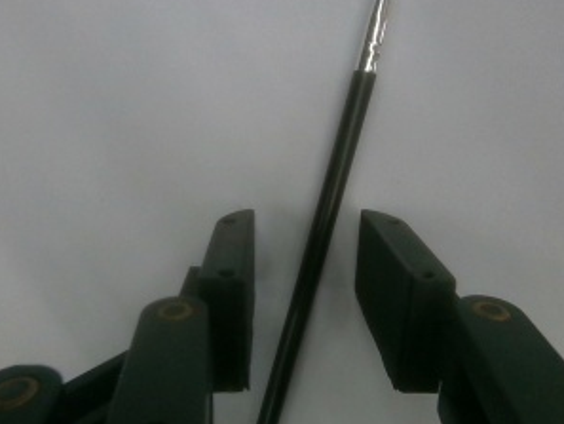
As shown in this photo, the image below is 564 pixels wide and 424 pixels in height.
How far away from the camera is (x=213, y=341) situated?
0.073 meters

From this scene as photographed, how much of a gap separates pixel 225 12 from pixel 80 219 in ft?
0.235

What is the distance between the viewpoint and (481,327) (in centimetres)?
6.4

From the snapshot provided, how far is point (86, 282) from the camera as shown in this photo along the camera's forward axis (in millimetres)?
119

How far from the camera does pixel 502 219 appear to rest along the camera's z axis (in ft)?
0.378

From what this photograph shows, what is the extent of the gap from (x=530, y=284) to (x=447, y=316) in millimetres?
61

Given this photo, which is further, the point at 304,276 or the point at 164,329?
the point at 304,276

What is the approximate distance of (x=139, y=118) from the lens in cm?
11.6

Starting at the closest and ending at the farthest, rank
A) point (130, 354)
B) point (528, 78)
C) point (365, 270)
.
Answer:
point (130, 354) → point (365, 270) → point (528, 78)

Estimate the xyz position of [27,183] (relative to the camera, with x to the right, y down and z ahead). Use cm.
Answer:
(-7.4, -0.8, 11.8)

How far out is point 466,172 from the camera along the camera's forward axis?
0.376ft

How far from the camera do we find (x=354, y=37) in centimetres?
11.3

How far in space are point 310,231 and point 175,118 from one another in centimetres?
4.9

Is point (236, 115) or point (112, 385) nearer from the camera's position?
point (112, 385)

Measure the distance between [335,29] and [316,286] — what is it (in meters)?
0.071

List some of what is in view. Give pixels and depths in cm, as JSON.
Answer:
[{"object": "thin black paintbrush", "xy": [323, 223], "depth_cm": 11.5}]

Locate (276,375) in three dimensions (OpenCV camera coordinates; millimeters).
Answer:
(-2, 47, 118)

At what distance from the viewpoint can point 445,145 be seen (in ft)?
0.374
